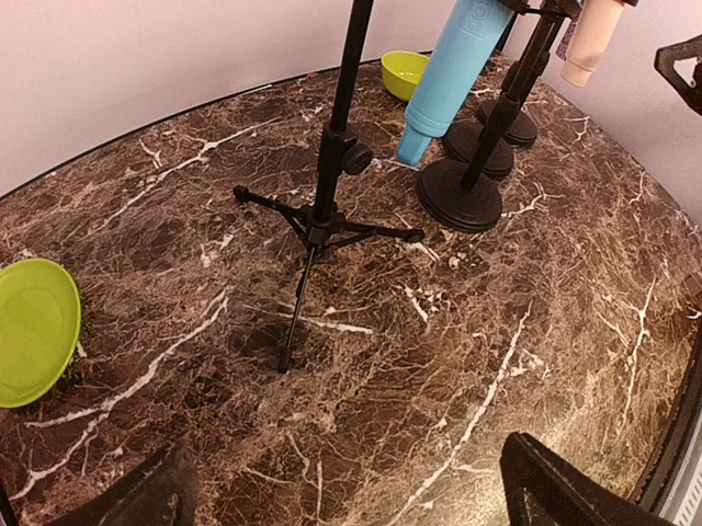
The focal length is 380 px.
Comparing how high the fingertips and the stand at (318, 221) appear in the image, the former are lower.
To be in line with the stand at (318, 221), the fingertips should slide 2.3 cm to the left.
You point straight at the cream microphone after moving 20.7 cm to the right and 18.7 cm up.
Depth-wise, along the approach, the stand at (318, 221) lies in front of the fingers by 22.7 cm.
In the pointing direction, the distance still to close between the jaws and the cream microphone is 21.1 cm.
